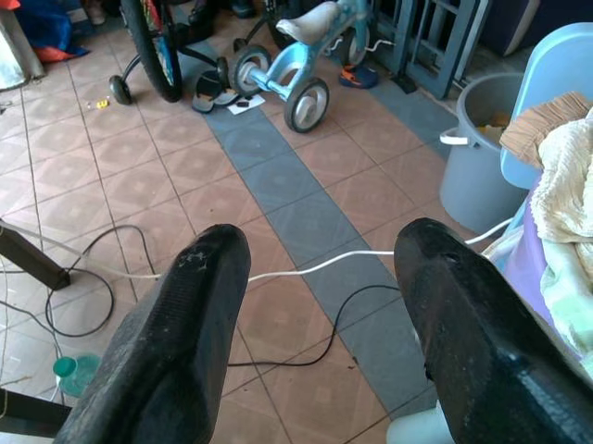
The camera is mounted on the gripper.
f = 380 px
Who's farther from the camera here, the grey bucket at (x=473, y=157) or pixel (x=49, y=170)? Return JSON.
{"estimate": "pixel (x=49, y=170)"}

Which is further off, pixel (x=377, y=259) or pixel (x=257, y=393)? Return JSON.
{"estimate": "pixel (x=377, y=259)"}

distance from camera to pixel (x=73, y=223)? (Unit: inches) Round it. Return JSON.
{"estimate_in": 41}

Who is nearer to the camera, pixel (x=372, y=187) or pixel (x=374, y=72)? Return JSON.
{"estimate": "pixel (x=372, y=187)"}

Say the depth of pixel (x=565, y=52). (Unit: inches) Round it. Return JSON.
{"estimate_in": 14}

